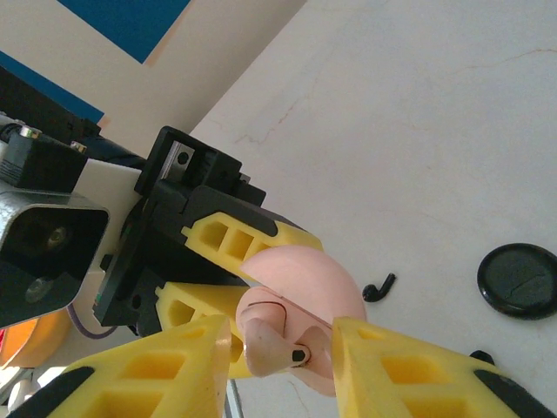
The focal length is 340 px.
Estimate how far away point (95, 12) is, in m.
0.55
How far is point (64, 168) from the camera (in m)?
0.11
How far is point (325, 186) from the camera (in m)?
0.38
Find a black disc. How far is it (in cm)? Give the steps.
Location: (517, 280)
Edges: (516, 243), (516, 318)
Size in pixels = 318 - 243 = 75 px
Real size ≈ 4.8 cm
Depth = focal length · real size / size in pixels = 340 · 4.8 / 75 = 21.8 cm
